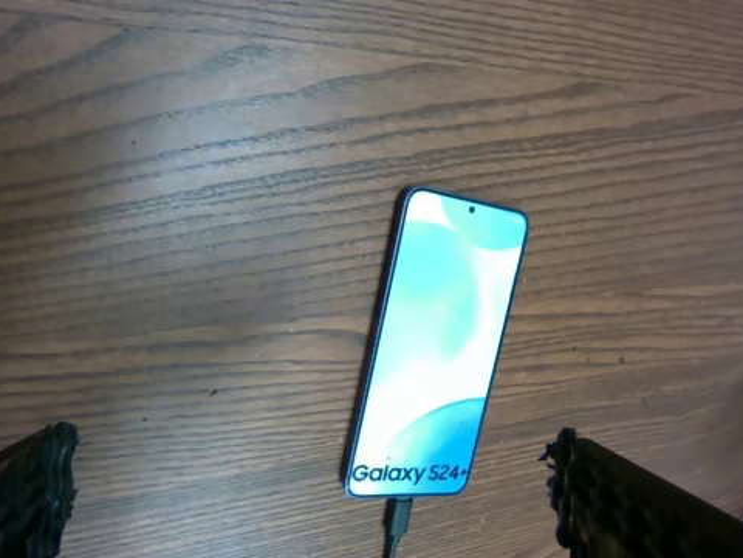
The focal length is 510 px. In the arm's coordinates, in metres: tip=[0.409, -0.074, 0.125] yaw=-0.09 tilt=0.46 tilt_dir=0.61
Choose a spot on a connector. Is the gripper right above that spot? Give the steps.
Connector: at (397, 526)
Going straight down, the gripper lands at: (206, 310)
Offset right in the picture ~ 0.098 m
Offset up in the picture ~ -0.125 m
Picture right, in the arm's axes = (cos(yaw), sin(yaw)) = (cos(-0.09), sin(-0.09)) = (0.996, -0.090)
Picture up, in the arm's axes = (-sin(yaw), cos(yaw)) = (0.090, 0.996)
Move = offset right * picture right + offset up * picture up = 0.098 * (0.996, -0.090) + (-0.125) * (0.090, 0.996) = (0.086, -0.133) m
Goal = tip + move = (0.409, -0.074) + (0.086, -0.133) = (0.495, -0.207) m
Length of the move = sqrt(0.086**2 + (-0.133)**2) = 0.158 m
Lined up (within 0.02 m)? 0.158 >= 0.02, so no
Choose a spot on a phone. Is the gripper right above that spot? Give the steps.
Phone: at (438, 347)
Going straight down, the gripper lands at: (206, 310)
Offset right in the picture ~ 0.114 m
Offset up in the picture ~ -0.025 m
Picture right, in the arm's axes = (cos(yaw), sin(yaw)) = (cos(-0.09), sin(-0.09)) = (0.996, -0.090)
Picture up, in the arm's axes = (-sin(yaw), cos(yaw)) = (0.090, 0.996)
Move = offset right * picture right + offset up * picture up = 0.114 * (0.996, -0.090) + (-0.025) * (0.090, 0.996) = (0.111, -0.035) m
Goal = tip + move = (0.409, -0.074) + (0.111, -0.035) = (0.520, -0.109) m
Length of the move = sqrt(0.111**2 + (-0.035)**2) = 0.116 m
Lined up (within 0.02 m)? 0.116 >= 0.02, so no
